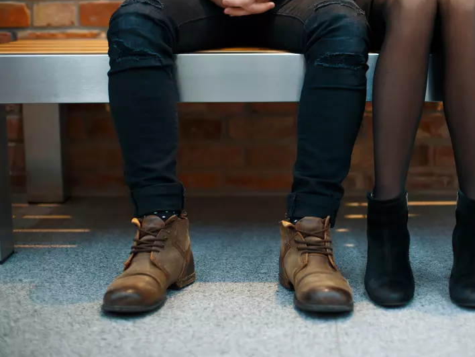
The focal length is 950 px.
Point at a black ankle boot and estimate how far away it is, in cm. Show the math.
Pixel: (388, 253)
Endpoints: (386, 200), (390, 305)
Size in pixels = √((390 − 386)² + (305 − 200)²) = 105 px
Physical size ≈ 18.3 cm
Depth = focal length × physical size / size in pixels = 950 × 18.3 / 105 = 165.6 cm
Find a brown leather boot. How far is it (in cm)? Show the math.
Pixel: (153, 265)
Endpoints: (121, 312), (186, 215)
Size in pixels = √((186 − 121)² + (312 − 215)²) = 117 px
Physical size ≈ 20.4 cm
Depth = focal length × physical size / size in pixels = 950 × 20.4 / 117 = 165.6 cm
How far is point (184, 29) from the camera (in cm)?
179.8
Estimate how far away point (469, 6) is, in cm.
168.4
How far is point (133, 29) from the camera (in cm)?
168.4
